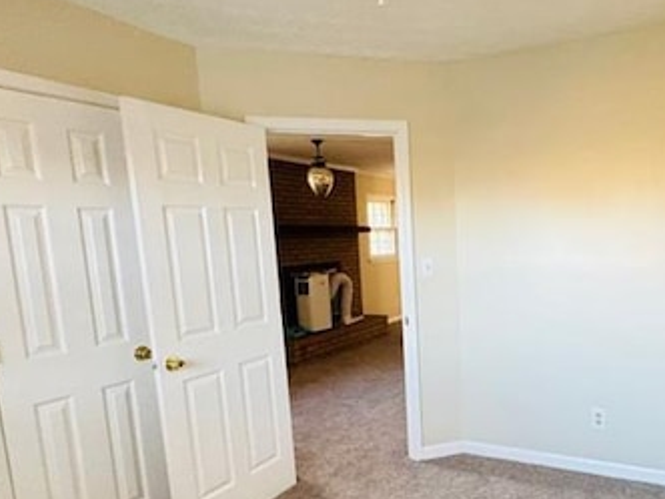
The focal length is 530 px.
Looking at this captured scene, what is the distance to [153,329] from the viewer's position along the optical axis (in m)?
2.39

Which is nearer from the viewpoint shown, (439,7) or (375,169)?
(439,7)

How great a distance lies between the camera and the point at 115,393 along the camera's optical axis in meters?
2.50

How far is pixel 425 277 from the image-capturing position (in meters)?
3.09

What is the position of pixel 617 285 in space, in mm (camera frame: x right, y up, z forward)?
(1511, -184, 2534)

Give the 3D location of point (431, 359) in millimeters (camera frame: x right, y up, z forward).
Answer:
(611, -674, 3097)

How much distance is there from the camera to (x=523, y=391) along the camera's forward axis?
9.50 feet

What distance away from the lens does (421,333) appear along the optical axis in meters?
3.09

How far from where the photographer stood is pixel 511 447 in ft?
9.69

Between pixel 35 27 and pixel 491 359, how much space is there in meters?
2.57

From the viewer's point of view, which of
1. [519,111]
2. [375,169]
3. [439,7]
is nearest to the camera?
[439,7]

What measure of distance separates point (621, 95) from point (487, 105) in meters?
0.73

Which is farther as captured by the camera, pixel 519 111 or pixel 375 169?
pixel 375 169

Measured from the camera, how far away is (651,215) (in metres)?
2.42

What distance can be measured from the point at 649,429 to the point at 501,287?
1138 mm

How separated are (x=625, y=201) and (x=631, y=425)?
1.22m

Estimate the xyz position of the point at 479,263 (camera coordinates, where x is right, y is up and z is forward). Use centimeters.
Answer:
(88, -9, 303)

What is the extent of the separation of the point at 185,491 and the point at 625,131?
2.72 m

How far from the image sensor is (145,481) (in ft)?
8.45

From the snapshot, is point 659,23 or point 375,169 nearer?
point 659,23

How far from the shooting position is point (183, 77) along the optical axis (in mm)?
2939

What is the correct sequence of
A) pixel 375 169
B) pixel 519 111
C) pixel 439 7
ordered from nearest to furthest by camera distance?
pixel 439 7 < pixel 519 111 < pixel 375 169

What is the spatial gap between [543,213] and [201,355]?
1888mm
